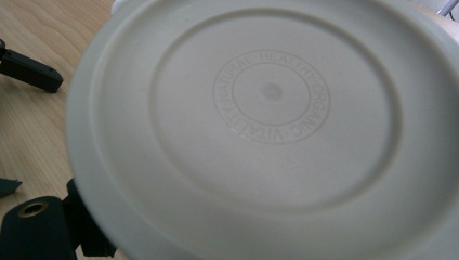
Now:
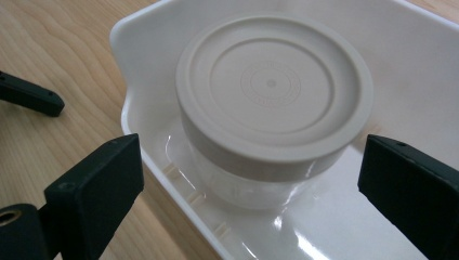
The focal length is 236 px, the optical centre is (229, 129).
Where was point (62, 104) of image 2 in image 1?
[61, 79]
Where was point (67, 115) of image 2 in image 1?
[64, 91]
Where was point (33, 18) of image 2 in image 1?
[24, 11]
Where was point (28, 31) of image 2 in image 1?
[21, 22]
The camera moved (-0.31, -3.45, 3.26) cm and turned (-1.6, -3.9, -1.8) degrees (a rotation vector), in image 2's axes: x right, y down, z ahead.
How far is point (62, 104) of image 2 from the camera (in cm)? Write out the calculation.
Match in image 1: (61, 79)
Lens distortion: small
Corrected for the turn = (61, 79) rotated by (1.6, 3.9, 1.8) degrees = (85, 70)
Shift in y = 70 - 104 = -34 px
Pixels from centre = 70 - 129 = -59 px
Depth = (focal length * move down - pixels from centre * move ahead) / shift = (236 * (-3.45) - (-59) * 3.26) / (-34) = (-814.2 - (-192.34)) / (-34) = -621.86 / (-34) = 18.3 cm
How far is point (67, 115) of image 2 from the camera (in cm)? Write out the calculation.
Match in image 1: (64, 91)
Lens distortion: small
Corrected for the turn = (64, 91) rotated by (1.6, 3.9, 1.8) degrees = (87, 81)
Shift in y = 81 - 115 = -34 px
Pixels from centre = 81 - 129 = -48 px
Depth = (focal length * move down - pixels from centre * move ahead) / shift = (236 * (-3.45) - (-48) * 3.26) / (-34) = (-814.2 - (-156.48)) / (-34) = -657.72 / (-34) = 19.3 cm
